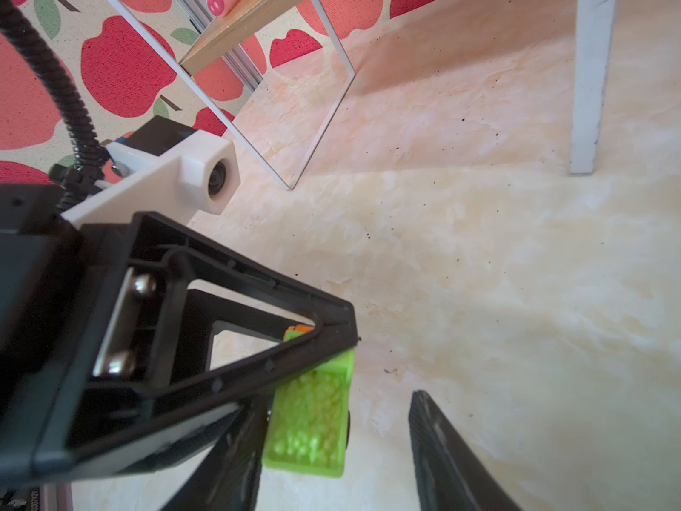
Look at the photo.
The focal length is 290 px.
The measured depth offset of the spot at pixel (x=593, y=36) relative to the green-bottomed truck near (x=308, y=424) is three centimetres.
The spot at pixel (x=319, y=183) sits thirty-three centimetres from the camera.
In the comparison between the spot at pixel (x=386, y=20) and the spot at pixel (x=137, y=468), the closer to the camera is the spot at pixel (x=137, y=468).
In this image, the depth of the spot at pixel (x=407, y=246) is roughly twenty-three centimetres.
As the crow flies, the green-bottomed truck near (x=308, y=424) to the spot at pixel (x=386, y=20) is fifty-six centimetres.
